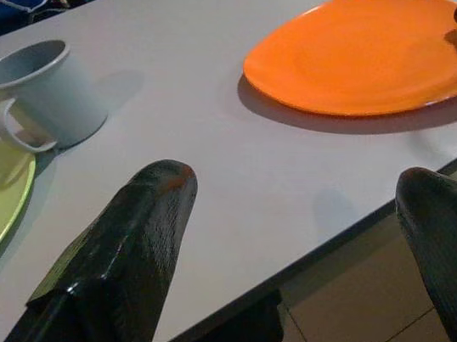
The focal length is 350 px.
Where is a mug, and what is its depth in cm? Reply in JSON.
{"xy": [39, 83], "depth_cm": 29.6}
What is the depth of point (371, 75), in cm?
32.0
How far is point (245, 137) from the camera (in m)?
0.298
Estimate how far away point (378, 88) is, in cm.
30.3
